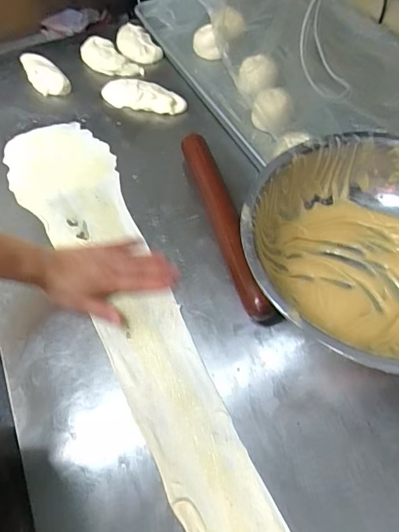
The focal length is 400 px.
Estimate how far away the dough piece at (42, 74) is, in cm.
77.9
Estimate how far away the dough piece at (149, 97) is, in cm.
71.6
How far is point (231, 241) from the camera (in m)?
0.536
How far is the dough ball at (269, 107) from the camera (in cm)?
66.0
